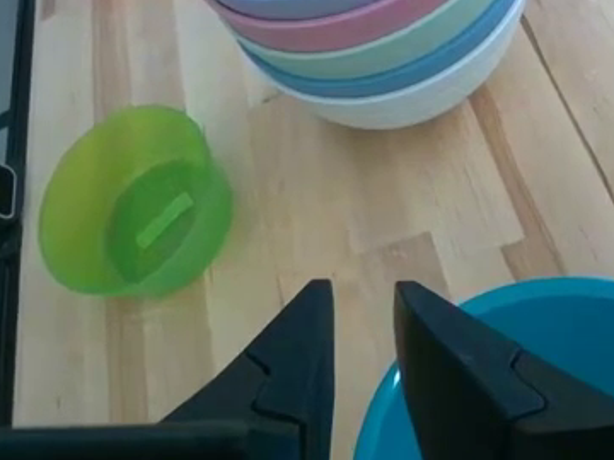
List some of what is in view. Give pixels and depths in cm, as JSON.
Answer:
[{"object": "bowl", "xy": [599, 351], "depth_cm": 20.6}]

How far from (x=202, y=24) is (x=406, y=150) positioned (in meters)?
0.20

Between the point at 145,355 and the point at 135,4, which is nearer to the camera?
the point at 145,355

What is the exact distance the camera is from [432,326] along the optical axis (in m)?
0.09

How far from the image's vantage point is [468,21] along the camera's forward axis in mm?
220

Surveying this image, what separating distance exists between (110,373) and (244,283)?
97 millimetres

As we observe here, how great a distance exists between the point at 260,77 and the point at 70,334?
0.21 m

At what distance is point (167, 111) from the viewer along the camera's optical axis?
335mm

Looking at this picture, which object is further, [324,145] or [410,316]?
[324,145]

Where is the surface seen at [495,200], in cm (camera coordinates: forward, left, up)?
(28.5, -9.7, 1.5)

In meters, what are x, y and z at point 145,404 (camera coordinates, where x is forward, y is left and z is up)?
(0.318, 0.090, -0.098)

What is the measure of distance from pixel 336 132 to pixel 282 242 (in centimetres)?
7.5

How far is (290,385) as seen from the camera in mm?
66

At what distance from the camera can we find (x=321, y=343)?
0.259 feet

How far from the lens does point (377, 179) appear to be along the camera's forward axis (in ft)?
1.03

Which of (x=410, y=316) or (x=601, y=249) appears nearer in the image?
(x=410, y=316)

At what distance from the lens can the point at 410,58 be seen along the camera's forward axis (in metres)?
0.23

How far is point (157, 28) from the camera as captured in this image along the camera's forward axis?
1.417ft
